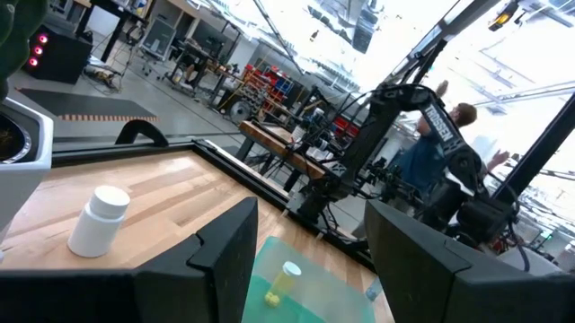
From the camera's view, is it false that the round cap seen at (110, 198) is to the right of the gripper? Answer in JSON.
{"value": "yes"}
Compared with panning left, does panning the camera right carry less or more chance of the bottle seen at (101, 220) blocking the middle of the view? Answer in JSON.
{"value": "less"}
